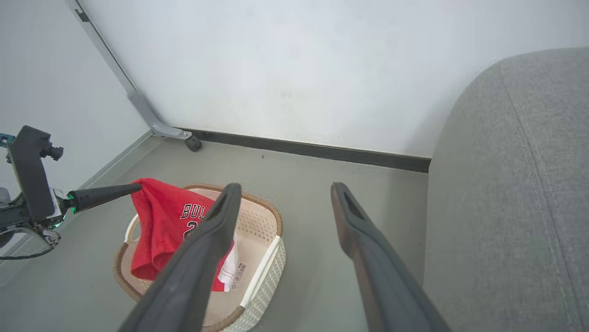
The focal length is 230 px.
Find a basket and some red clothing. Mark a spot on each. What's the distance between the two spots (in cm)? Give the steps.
Basket: at (268, 258), depth ~ 34.9 cm
Red clothing: at (172, 208), depth ~ 34.7 cm
Difference across the image ~ 16.7 cm
Depth difference = 34.9 - 34.7 = 0.2 cm
Straight-line distance = sqrt(difference across the image**2 + depth difference**2) = sqrt(16.7**2 + 0.2**2) = 16.7 cm
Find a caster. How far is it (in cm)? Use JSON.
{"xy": [193, 143], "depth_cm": 83.9}
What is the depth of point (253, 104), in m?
0.67
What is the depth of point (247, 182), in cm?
69.6
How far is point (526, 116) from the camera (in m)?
0.21
